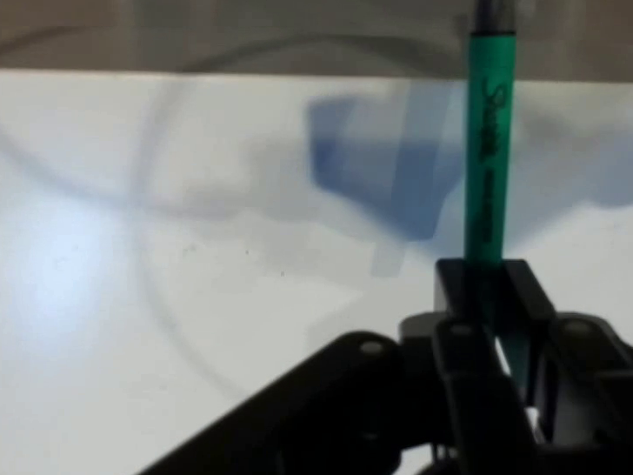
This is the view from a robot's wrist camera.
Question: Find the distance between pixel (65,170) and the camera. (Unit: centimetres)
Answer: Approximately 18.6 centimetres.

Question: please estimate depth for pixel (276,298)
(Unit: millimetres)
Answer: About 216 millimetres from the camera.

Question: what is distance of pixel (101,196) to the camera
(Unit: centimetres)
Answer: Somewhere near 19.1 centimetres.

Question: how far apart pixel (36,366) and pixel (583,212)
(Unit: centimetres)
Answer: ~19.4 centimetres

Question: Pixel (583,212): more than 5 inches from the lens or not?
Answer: Yes.

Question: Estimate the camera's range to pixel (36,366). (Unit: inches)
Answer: I'd estimate 9.2 inches.

